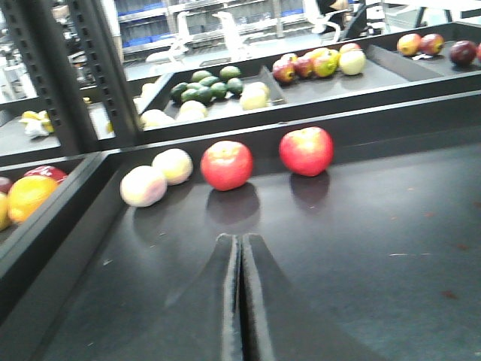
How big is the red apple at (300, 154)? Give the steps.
Actual size ~ 9.9 cm
Endpoints: (281, 159), (333, 146)
Apparent size = sqrt((333 - 281)**2 + (159 - 146)**2) = 54 px
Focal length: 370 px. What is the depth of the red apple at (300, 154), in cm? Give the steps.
Depth = focal length * actual size / apparent size = 370 * 9.9 / 54 = 67.8 cm
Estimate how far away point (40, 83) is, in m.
0.80
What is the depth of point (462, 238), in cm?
48.8
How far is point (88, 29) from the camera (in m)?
0.74
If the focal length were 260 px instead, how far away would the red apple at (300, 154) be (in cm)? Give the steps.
Depth = focal length * actual size / apparent size = 260 * 9.9 / 54 = 47.7 cm
